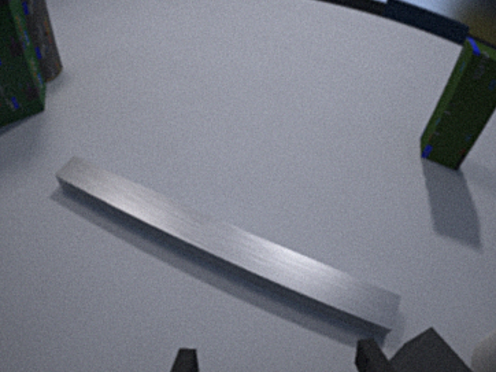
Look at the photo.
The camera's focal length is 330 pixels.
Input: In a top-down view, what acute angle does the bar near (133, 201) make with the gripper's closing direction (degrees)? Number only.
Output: 27
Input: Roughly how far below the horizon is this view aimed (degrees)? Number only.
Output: 49
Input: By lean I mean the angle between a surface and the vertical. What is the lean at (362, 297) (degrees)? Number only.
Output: 90
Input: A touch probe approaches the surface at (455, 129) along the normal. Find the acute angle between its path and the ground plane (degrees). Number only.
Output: 0
